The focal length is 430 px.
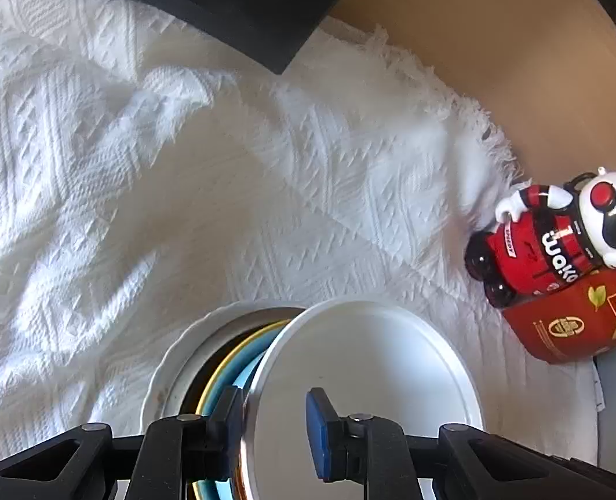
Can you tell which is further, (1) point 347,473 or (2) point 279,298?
(2) point 279,298

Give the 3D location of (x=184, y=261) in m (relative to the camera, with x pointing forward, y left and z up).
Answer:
(0.293, 0.085, -0.008)

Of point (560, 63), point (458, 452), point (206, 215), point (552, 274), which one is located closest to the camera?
point (458, 452)

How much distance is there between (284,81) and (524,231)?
0.944 ft

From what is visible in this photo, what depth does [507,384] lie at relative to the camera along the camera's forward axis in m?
0.466

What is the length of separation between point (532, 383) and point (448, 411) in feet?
1.290

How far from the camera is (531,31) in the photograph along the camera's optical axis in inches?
13.63

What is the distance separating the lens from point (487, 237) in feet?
1.602

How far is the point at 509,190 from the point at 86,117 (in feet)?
1.467

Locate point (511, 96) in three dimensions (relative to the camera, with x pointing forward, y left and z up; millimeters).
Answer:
(410, -220, 169)

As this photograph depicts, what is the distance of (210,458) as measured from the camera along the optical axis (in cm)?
9.2

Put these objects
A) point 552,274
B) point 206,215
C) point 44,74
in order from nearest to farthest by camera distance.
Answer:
point 44,74 < point 206,215 < point 552,274

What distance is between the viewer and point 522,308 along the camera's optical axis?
1.593 ft

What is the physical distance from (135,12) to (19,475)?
0.303 metres

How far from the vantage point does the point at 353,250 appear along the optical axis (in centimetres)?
39.5

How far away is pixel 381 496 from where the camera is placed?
0.214 feet

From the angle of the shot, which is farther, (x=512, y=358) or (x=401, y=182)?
(x=512, y=358)

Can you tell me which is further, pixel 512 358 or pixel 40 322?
pixel 512 358

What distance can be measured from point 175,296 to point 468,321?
324mm

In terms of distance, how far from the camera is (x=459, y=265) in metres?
0.480

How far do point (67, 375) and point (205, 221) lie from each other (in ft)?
0.493

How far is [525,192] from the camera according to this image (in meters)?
0.415

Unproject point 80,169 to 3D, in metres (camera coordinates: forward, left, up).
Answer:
(0.234, 0.136, 0.052)
